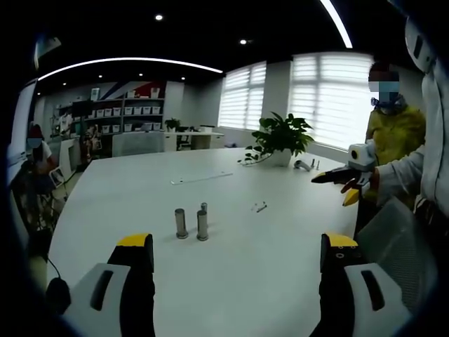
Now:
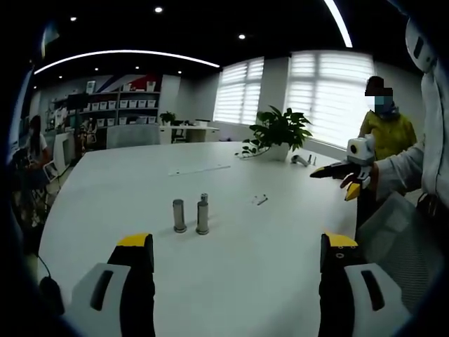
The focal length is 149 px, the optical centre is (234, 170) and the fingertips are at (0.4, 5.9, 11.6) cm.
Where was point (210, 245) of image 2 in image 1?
[211, 250]
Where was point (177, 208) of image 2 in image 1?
[179, 217]
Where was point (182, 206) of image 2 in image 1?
[183, 214]
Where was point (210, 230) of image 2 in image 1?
[210, 237]
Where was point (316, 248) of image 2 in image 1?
[315, 253]
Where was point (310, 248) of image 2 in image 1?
[310, 254]
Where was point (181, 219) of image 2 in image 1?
[183, 226]
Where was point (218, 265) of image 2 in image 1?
[216, 268]
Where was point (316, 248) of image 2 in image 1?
[316, 252]
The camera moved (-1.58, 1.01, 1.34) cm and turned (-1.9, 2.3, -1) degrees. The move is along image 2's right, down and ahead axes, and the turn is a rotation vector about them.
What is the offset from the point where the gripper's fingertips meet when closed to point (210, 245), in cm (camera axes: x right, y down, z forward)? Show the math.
Same point in image 1: (211, 250)
Lens distortion: too large to triangulate
Depth ≈ 23.6 cm
Right of the camera ≈ -4.4 cm
Down from the camera ≈ 13.1 cm
Offset = (right, down, depth) − fingertips = (-4.4, 13.1, 23.6) − (0.4, 5.9, 11.6) = (-4.8, 7.2, 12.0) cm
If I closed now, would that point be between the fingertips? no
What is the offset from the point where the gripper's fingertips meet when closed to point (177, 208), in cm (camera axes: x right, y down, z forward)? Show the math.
Same point in image 1: (179, 217)
Lens distortion: small
With the camera's turn undone = (179, 217) rotated by (1.9, -2.3, 1) degrees = (172, 211)
Disparity in x = 172 − 177 = -5 px, too small to triangulate
Depth ≈ 23.8 cm
Right of the camera ≈ -9.9 cm
Down from the camera ≈ 6.6 cm
Offset = (right, down, depth) − fingertips = (-9.9, 6.6, 23.8) − (0.4, 5.9, 11.6) = (-10.3, 0.7, 12.2) cm
If I closed now, would that point be between the fingertips? no
